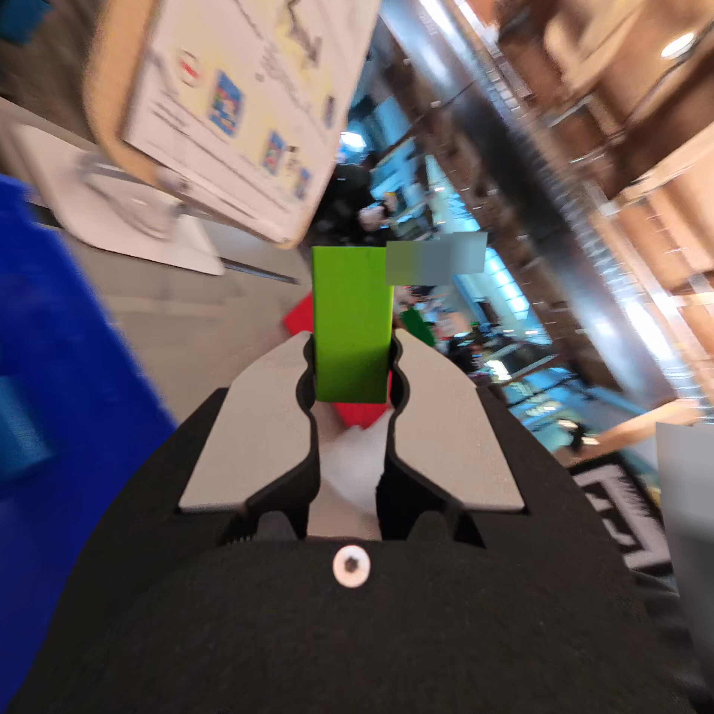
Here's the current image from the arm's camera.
Is it the bright green block located at 351,323 or pixel 614,90 that's farther from the camera?
pixel 614,90
Depth check: which is nearer the camera, the board located at 237,113 or pixel 25,14?
board located at 237,113
Work out how far the blue bin located at 47,386 is from the camera's viewpoint. (in mm) A rough figure will do. Leave out the unit.
197
Estimate the distance that separates pixel 614,143 and the board located at 237,113. (in mm) A rough figure will do. Leave out the unit.
4586
What distance is pixel 663,648 from the camera at in mm? A rough figure will do. Leave out the unit.
371
What's the straight distance from the blue bin located at 47,386 over to pixel 695,25 in mm? A rough figure will do. Leave out the unit.
4067
I'm wondering how far pixel 29,483 is from the bright green block located at 351,323. (in mm) A rough figure will do. Leave out the unit.
243
